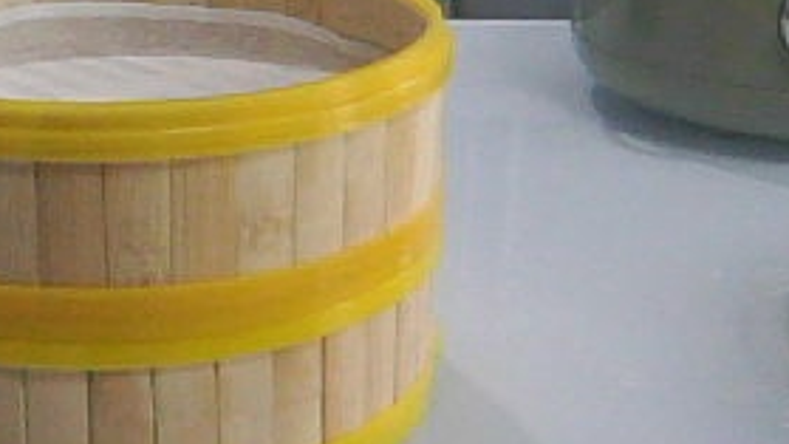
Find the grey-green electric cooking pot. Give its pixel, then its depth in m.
(750, 9), 0.659 m
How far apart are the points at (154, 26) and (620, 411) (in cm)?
23.6
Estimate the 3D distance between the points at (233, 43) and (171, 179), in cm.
20.0
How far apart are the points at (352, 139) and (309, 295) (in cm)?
4.5
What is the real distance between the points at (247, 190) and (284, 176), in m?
0.011
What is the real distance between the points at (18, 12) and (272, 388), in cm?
22.5
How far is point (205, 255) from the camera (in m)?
0.375
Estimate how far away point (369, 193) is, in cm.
39.8
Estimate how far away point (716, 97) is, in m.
0.680
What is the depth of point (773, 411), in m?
0.472
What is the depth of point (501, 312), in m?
0.544
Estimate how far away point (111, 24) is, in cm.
56.0
